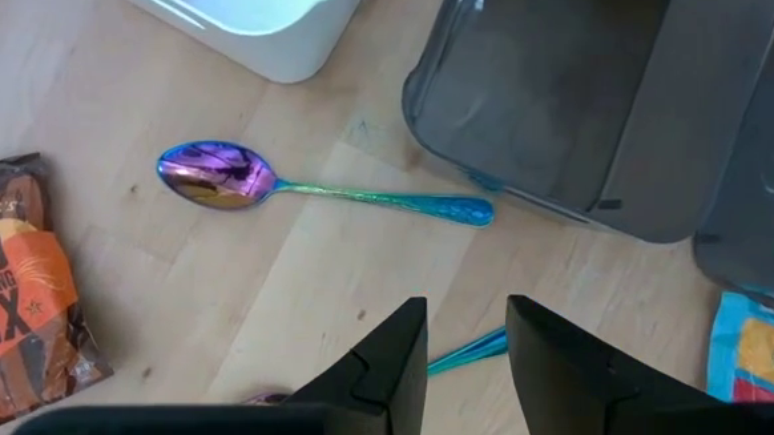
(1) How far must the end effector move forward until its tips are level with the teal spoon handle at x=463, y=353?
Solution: About 4.5 inches.
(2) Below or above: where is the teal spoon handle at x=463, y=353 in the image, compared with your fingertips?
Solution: Below.
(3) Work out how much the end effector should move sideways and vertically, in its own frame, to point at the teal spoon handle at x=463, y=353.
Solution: 0.5 inches to the right / 3.7 inches down.
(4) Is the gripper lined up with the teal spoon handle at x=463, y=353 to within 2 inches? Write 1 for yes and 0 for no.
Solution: 0
